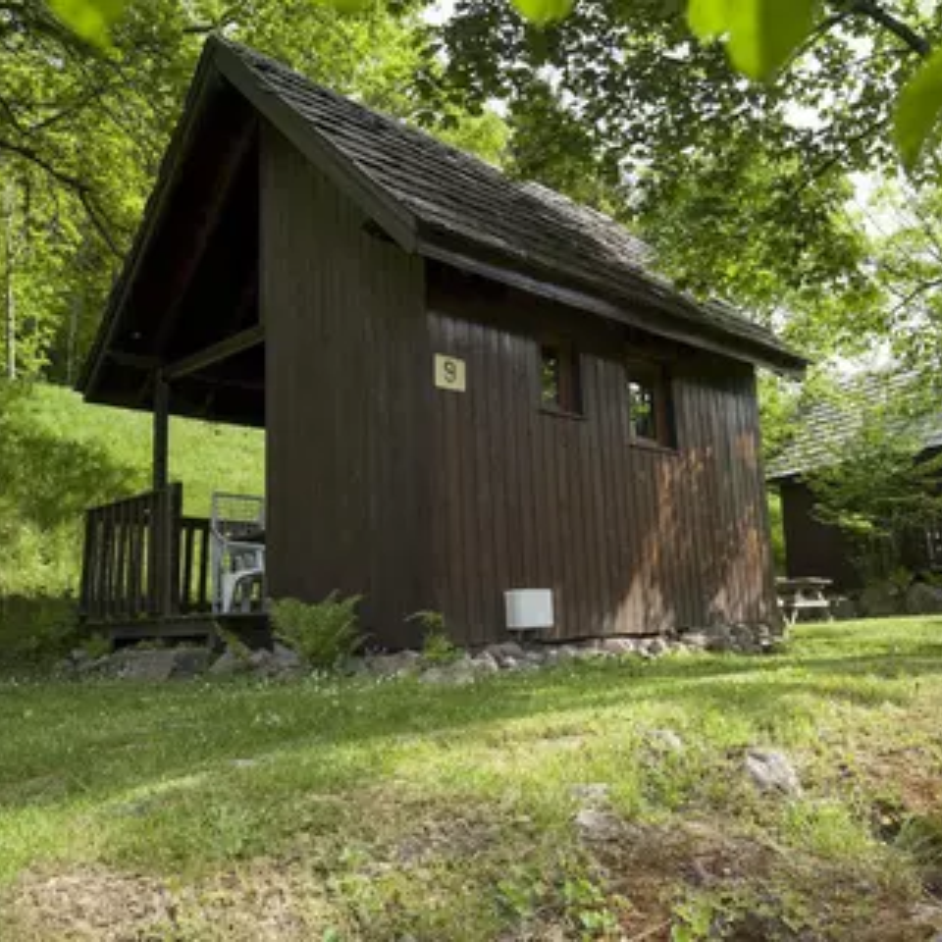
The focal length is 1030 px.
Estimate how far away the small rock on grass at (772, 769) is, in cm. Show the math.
Opposite edges: (743, 770), (797, 770)
Physical span ≈ 21.4 cm
Span in the image = 797 - 743 = 54 px
Depth = focal length * physical span / span in the image = 1030 * 21.4 / 54 = 408.2 cm
